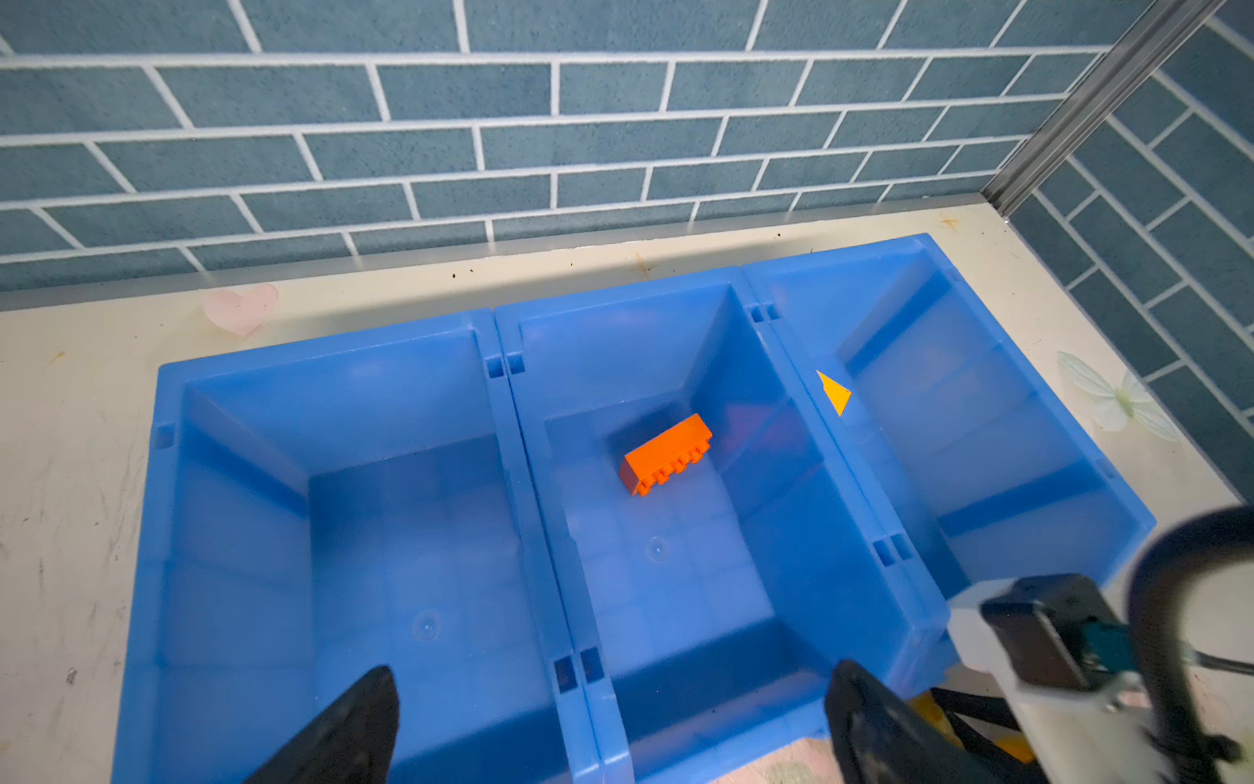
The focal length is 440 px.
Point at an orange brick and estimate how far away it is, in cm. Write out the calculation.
Position in the image: (663, 455)
Edges: (623, 482), (707, 428)
Span in the image = sqrt((707 - 623)^2 + (482 - 428)^2) = 100 px
Actual span: about 6.8 cm
Distance = focal length * actual span / span in the image = 440 * 6.8 / 100 = 29.9 cm
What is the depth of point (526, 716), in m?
0.25
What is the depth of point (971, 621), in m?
0.18
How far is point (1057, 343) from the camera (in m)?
0.45
